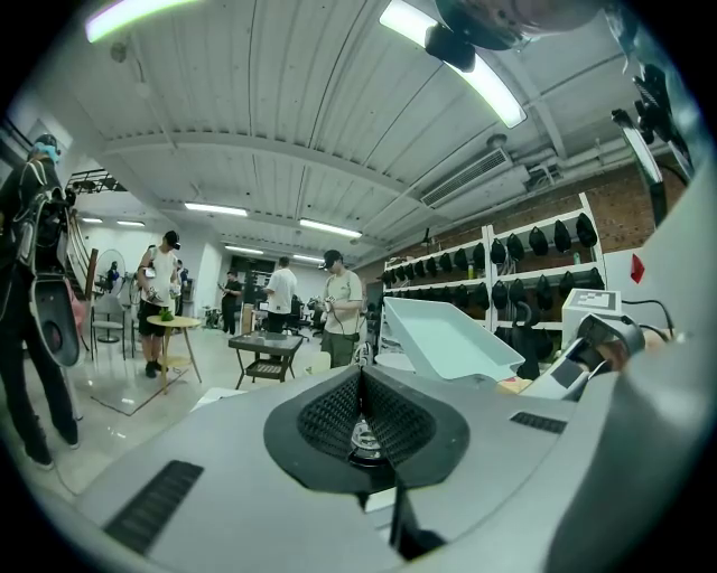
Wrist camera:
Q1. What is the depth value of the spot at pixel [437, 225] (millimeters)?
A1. Estimated at 3161 mm.

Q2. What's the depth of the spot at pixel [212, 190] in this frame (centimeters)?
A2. Somewhere near 246.0 cm.

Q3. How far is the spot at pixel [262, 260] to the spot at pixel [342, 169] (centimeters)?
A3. I'd say 437.4 cm.

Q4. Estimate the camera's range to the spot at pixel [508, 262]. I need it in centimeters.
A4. 182.2 cm from the camera.

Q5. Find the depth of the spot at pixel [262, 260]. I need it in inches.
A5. I'd say 201.2 in.

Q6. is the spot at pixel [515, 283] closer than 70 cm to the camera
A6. No

